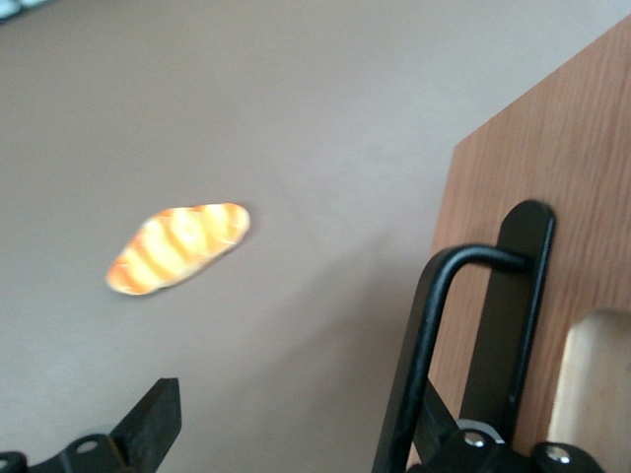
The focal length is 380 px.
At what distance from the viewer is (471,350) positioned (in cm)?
17.1

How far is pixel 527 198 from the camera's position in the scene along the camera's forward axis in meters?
0.167

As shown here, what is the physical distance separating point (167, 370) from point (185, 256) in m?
0.111

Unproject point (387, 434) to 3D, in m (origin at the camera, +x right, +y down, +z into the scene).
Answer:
(0.023, 0.063, 0.125)

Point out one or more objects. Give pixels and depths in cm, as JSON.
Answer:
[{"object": "handle", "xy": [434, 336], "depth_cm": 12.7}]

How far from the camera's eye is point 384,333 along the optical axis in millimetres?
383

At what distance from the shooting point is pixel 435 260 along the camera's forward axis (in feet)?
0.467

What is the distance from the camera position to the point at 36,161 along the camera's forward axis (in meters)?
0.367

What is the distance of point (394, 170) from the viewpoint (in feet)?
1.310

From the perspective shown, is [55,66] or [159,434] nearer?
[159,434]

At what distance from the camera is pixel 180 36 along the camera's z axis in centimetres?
39.2

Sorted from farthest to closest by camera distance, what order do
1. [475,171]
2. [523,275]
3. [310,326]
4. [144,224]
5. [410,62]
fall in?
[410,62] > [310,326] > [144,224] > [475,171] > [523,275]

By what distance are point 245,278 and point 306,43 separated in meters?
0.254

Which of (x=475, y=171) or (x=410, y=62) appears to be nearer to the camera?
(x=475, y=171)

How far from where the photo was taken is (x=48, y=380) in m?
0.350

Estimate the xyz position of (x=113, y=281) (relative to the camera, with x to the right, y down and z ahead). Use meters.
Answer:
(-0.182, 0.035, 0.339)

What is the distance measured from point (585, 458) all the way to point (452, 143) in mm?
363

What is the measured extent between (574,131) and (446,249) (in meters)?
0.073
